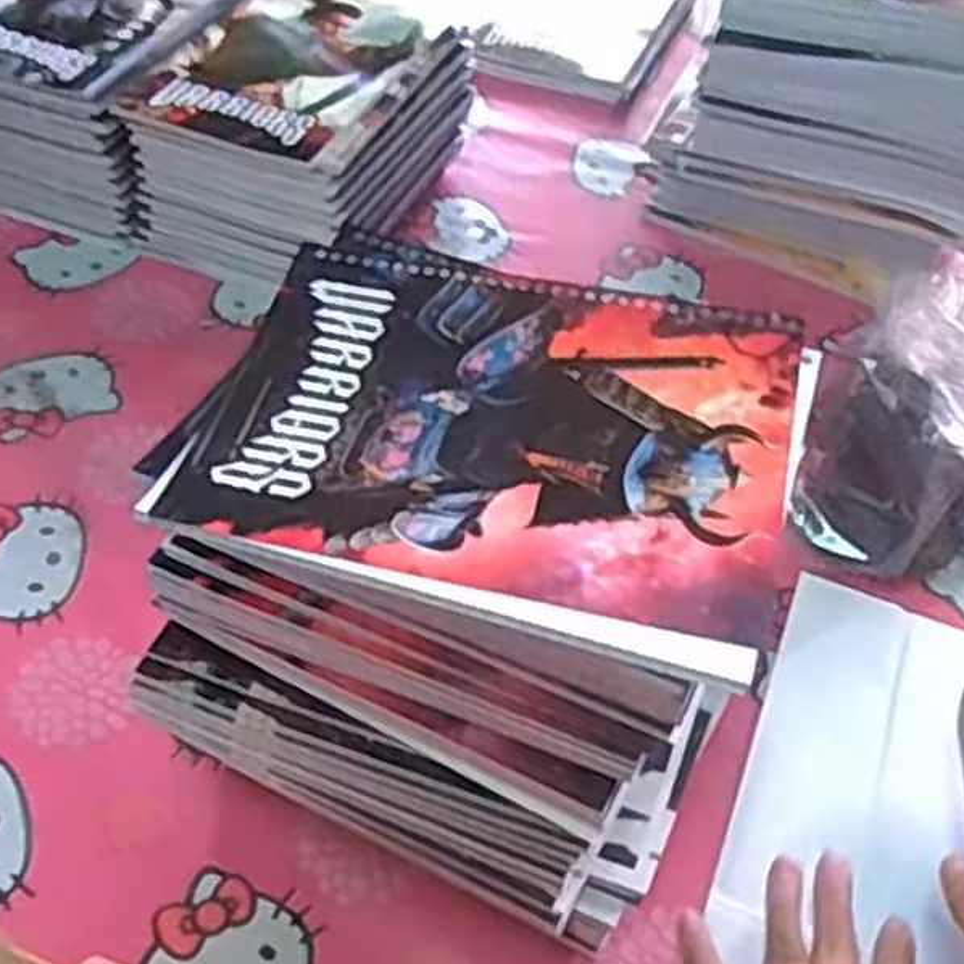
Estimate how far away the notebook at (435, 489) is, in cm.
41.1
